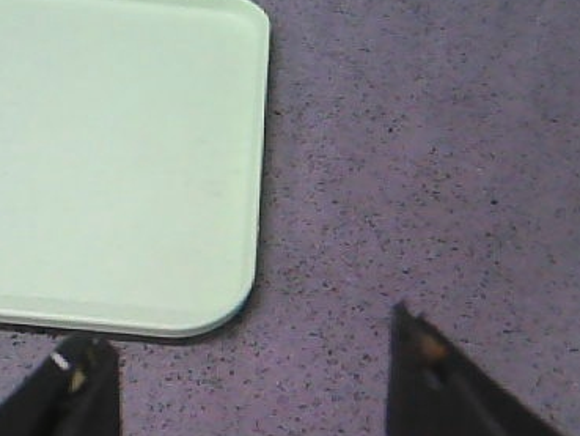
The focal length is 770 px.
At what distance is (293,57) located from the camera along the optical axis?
47.5cm

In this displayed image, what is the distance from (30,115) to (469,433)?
14.47 inches

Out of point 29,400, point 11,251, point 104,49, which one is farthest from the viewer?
point 104,49

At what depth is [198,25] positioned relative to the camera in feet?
1.589

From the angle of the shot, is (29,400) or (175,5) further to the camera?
(175,5)

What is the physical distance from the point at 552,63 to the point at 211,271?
27.9cm

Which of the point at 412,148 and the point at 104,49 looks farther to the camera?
the point at 104,49

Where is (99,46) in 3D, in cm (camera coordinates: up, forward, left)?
(10.4, 45.7, 11.5)

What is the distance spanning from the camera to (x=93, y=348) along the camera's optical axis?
10.4cm

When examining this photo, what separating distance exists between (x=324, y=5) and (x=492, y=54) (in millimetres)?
114

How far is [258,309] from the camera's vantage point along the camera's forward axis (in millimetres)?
341

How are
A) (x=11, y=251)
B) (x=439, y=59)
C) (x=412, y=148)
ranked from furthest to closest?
1. (x=439, y=59)
2. (x=412, y=148)
3. (x=11, y=251)

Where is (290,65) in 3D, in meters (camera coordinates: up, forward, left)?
(0.093, 0.469, 0.000)

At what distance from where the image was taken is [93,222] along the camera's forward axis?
36.1 cm

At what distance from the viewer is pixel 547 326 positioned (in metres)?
0.354

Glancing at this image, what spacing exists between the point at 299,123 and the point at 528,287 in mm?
148

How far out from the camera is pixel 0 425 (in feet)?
0.279

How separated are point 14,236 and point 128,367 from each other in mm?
88

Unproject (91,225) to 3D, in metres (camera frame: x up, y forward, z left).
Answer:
(-0.004, 0.360, 0.093)

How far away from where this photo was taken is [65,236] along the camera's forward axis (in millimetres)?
354

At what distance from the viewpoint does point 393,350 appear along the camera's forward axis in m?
0.111

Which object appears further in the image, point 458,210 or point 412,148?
point 412,148
